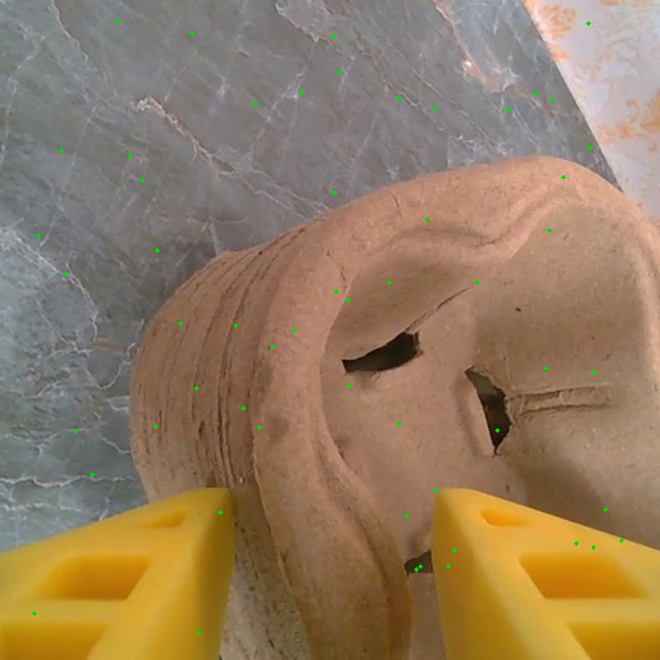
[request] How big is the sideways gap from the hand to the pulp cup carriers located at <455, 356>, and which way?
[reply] 2.8 cm right
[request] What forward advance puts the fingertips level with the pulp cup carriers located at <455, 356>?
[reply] 4.8 cm
